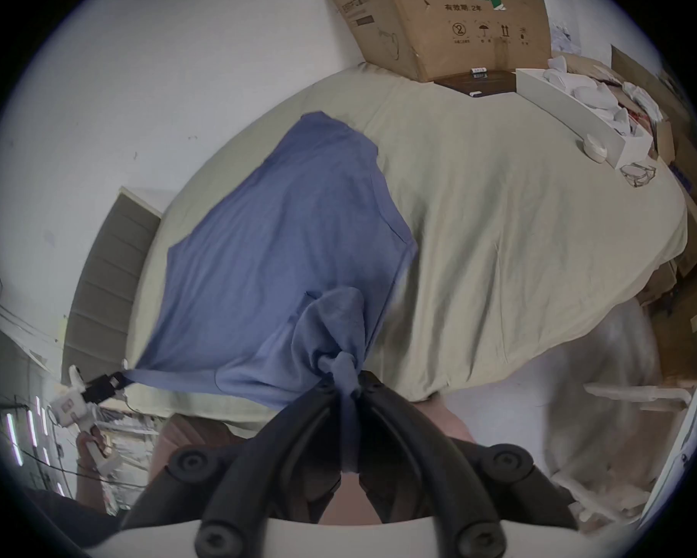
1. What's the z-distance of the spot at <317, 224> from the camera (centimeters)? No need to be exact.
About 29 centimeters.
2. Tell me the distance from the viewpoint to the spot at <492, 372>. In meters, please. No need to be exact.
About 0.16 meters.
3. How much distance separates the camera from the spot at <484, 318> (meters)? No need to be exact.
About 0.17 meters.
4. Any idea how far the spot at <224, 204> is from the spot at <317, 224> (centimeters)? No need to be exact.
About 34 centimeters.
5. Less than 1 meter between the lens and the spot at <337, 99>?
Yep.
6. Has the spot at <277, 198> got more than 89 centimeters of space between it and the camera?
Nope.
